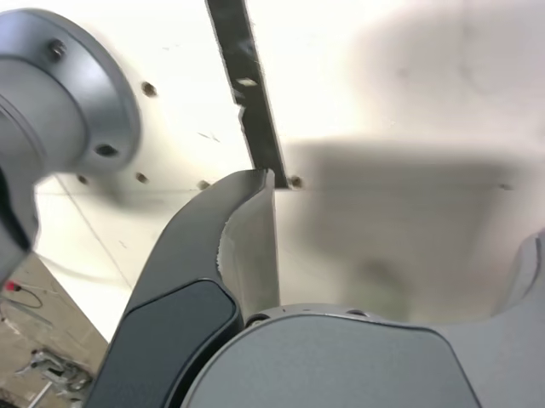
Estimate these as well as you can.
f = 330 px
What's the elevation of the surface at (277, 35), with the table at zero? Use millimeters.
0 mm

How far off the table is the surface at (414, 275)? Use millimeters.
0 mm

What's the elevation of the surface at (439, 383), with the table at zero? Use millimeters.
141 mm

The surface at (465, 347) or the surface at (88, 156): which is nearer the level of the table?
the surface at (88, 156)

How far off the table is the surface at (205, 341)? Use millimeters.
141 mm

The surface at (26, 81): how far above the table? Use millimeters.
35 mm

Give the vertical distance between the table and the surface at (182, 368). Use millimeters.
147 mm

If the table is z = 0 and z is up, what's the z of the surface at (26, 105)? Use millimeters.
47 mm

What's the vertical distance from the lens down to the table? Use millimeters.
170 mm

